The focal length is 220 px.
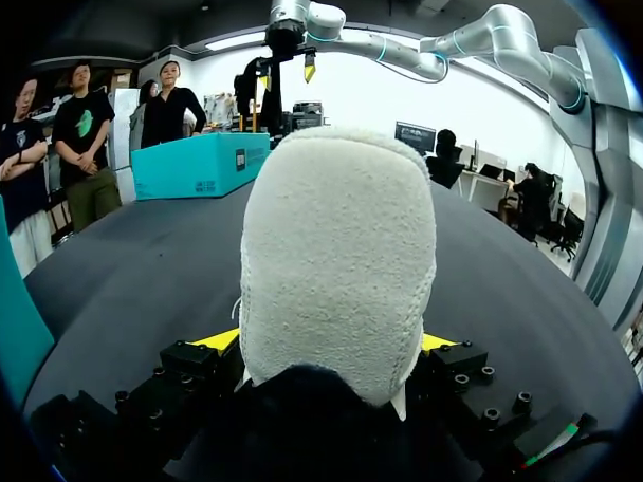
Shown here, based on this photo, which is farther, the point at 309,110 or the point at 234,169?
the point at 309,110

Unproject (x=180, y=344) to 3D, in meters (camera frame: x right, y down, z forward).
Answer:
(-0.054, 0.039, 0.066)

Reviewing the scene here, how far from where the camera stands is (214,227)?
11.64 inches

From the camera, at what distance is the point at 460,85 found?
2.269m

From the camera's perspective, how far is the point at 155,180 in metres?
0.427

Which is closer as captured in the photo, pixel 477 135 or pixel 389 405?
pixel 389 405

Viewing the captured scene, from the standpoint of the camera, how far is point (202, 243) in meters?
0.251

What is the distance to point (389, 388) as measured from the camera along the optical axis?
0.169 ft

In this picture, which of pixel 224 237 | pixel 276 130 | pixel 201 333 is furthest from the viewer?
pixel 276 130

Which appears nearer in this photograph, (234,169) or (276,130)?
(234,169)

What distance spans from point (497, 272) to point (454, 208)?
29.0cm

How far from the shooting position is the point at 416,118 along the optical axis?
262.7 centimetres

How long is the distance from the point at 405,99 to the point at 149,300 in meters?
3.400

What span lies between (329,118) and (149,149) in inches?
109.95

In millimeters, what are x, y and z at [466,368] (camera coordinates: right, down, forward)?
(50, 43, 55)

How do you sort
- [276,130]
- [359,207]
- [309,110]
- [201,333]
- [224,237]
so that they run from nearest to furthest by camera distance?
[359,207]
[201,333]
[224,237]
[276,130]
[309,110]

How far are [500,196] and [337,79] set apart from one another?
3.125m

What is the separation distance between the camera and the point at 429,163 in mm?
1723

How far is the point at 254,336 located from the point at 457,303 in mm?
185

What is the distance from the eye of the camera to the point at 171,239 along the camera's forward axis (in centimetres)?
25.6

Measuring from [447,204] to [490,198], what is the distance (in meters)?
3.456

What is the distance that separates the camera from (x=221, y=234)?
0.276m

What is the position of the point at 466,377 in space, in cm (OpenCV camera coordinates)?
(4.6, 4.3, 4.9)
